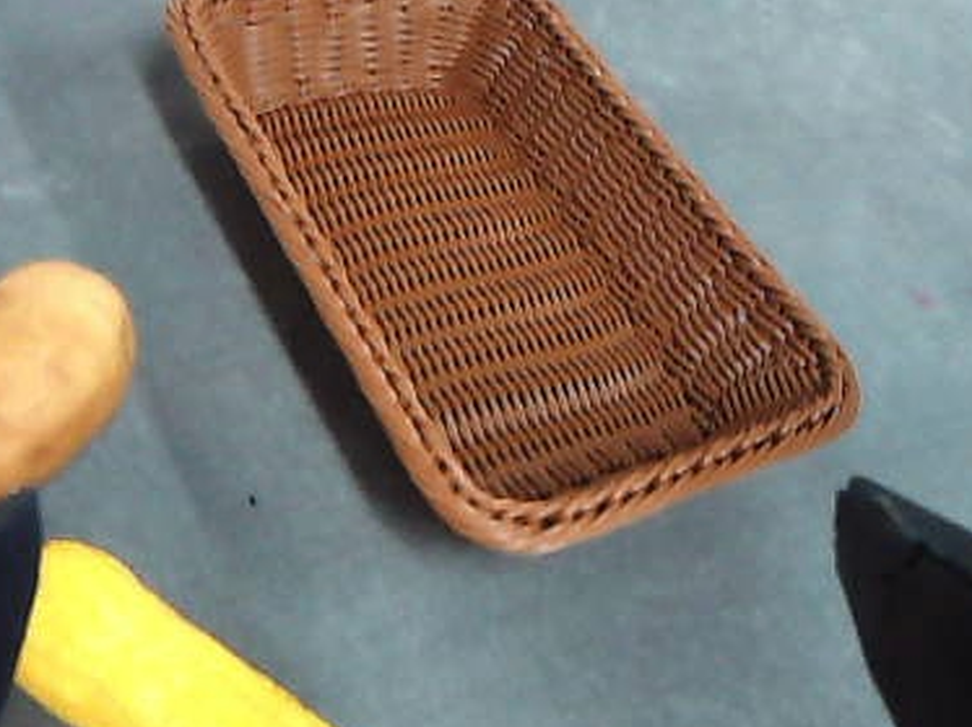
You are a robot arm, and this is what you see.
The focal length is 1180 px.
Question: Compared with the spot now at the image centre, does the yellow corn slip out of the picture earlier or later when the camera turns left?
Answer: later

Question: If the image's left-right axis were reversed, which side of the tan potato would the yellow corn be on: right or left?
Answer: left

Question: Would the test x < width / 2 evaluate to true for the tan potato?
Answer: yes

